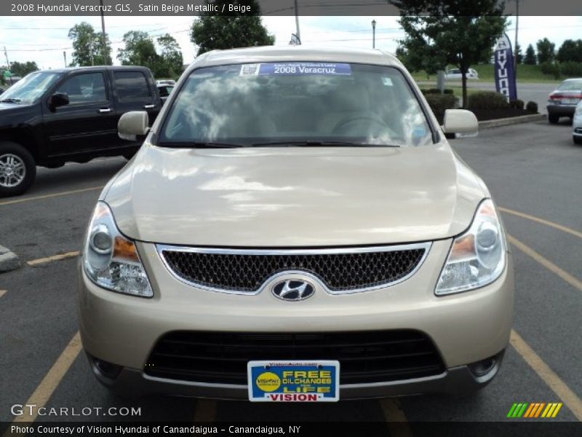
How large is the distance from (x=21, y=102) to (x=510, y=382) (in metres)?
8.11

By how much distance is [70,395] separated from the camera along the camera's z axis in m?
3.00

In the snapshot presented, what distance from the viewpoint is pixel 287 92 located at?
3.72 meters

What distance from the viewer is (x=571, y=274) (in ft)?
15.8

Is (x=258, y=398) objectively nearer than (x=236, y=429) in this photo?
Yes

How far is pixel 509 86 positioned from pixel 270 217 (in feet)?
72.1

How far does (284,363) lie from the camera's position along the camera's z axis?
2215 millimetres

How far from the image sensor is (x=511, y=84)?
2200 centimetres

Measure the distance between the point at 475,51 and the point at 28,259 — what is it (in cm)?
1699

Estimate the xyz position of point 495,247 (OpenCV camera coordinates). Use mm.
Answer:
(876, 126, 2529)

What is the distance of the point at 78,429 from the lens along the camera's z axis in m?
2.74

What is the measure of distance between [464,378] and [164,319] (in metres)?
1.19

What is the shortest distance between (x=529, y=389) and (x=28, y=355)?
2.80 m

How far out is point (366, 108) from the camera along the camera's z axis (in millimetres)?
3637

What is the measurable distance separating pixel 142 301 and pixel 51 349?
1.59m

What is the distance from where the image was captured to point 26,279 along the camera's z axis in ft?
16.0

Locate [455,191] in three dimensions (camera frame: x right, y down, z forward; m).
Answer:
(0.75, -0.12, 2.67)

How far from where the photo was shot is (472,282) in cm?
238

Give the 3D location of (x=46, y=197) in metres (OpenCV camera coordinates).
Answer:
(-3.44, -0.29, 8.31)

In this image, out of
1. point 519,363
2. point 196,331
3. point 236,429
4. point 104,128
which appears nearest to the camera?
point 196,331

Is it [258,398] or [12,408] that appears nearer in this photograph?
[258,398]

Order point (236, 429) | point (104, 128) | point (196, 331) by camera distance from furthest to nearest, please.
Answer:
1. point (104, 128)
2. point (236, 429)
3. point (196, 331)

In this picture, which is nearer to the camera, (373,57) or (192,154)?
(192,154)
